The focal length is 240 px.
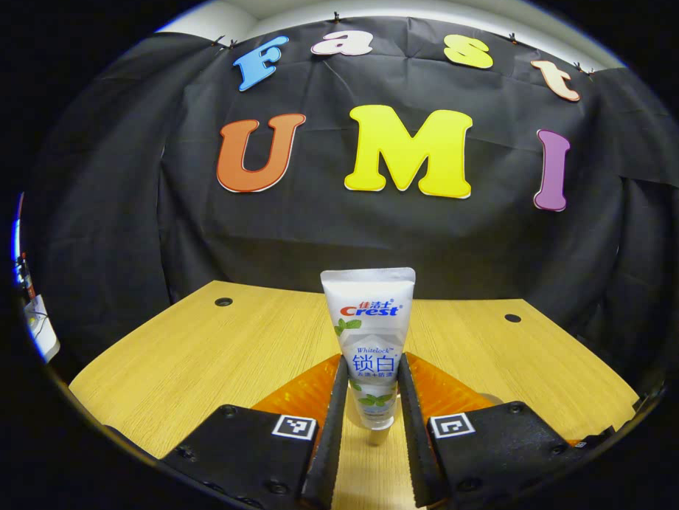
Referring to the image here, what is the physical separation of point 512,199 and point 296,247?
66.1 centimetres

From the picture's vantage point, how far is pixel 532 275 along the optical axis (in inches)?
22.16

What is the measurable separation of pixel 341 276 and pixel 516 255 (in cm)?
70.8

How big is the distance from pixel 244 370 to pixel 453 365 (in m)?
0.374

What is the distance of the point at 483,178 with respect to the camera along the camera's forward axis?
54.1 cm

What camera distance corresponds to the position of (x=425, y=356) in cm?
38.5

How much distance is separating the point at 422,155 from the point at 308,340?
0.591 meters

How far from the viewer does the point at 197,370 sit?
316mm

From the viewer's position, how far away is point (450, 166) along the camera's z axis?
0.553 m

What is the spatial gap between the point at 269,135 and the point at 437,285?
0.740m

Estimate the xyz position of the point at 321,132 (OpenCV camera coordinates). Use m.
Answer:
(-0.065, -0.407, 0.610)

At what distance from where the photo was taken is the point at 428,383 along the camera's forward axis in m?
0.098

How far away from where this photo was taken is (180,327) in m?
0.440

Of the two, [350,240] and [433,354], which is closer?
[433,354]

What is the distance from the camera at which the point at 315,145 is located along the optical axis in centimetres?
62.0

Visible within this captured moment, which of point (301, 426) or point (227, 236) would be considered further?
point (227, 236)

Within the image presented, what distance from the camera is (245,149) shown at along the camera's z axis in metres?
0.653

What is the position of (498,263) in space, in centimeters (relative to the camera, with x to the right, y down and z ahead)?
(47.4, 2.5, 59.4)

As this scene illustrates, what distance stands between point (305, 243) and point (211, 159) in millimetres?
484

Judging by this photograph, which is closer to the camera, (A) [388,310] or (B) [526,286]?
(A) [388,310]

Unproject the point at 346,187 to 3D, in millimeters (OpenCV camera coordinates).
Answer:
(14, -211, 630)

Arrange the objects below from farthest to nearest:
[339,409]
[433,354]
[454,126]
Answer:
[454,126] > [433,354] > [339,409]

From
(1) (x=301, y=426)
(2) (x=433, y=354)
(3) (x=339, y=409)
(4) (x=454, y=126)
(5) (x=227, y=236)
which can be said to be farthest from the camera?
(5) (x=227, y=236)
